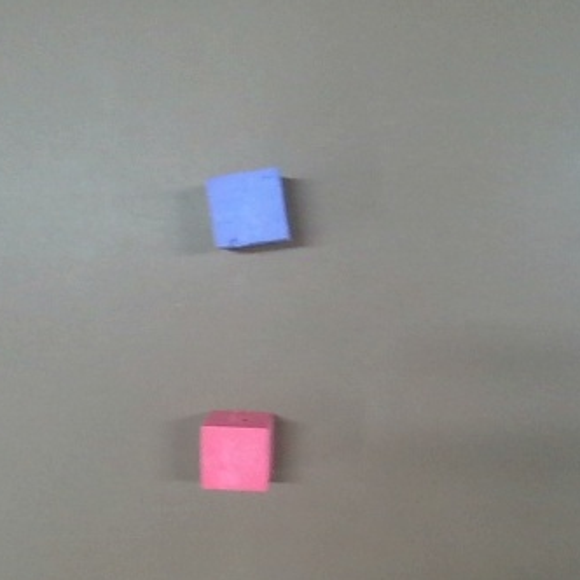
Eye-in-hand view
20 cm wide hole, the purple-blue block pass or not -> Yes
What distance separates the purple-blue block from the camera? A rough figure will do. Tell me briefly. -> I'd estimate 57 cm.
